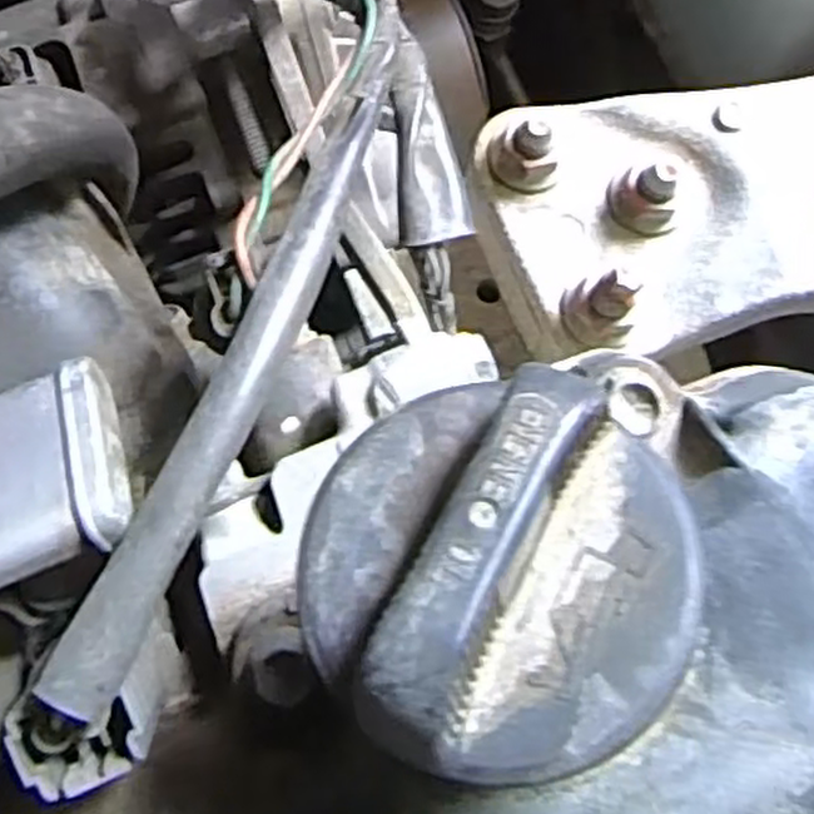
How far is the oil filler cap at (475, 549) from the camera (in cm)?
11.0
